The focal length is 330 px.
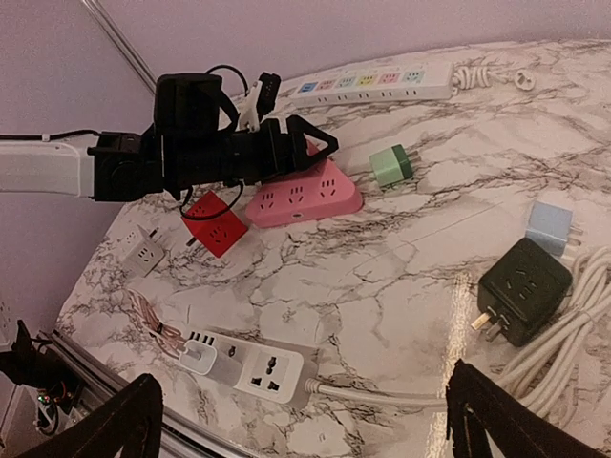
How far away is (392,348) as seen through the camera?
271mm

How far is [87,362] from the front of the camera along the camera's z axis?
44.2 cm

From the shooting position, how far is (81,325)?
0.513m

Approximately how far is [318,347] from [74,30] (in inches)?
38.10

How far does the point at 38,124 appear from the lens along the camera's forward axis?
0.598 metres

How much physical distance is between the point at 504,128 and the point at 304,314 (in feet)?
1.126

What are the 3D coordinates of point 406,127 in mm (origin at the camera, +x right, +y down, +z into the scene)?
(156, -144, 444)

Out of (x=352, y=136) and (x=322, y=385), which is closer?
(x=322, y=385)

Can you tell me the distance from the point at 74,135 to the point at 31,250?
0.489 m

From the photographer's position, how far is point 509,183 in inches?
12.25

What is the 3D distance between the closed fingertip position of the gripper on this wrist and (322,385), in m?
0.194

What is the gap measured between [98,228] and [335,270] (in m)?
0.678

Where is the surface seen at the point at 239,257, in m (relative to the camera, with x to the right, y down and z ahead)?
(-0.078, 0.039, 0.432)

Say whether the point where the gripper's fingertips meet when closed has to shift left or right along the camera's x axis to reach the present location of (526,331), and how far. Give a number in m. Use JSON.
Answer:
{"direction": "right", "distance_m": 0.159}

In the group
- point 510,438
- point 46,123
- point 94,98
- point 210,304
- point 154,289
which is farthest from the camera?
point 94,98

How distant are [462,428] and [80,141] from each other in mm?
377

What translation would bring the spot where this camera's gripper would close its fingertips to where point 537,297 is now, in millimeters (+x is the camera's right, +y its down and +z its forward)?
(167, -3, 91)

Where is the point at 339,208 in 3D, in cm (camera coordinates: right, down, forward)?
(4.8, -2.2, 38.4)

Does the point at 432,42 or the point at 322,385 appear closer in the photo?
the point at 322,385

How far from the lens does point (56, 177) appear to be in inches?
10.57

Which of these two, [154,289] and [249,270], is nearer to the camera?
[249,270]

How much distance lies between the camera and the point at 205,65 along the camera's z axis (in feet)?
2.573

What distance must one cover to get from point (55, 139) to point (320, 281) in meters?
0.326

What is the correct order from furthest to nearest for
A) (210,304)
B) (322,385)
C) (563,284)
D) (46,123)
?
1. (46,123)
2. (210,304)
3. (322,385)
4. (563,284)

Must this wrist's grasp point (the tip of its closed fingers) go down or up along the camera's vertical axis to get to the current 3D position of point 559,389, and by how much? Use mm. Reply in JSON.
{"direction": "down", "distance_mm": 57}

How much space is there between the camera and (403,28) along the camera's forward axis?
55.5cm

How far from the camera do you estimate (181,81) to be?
0.288 meters
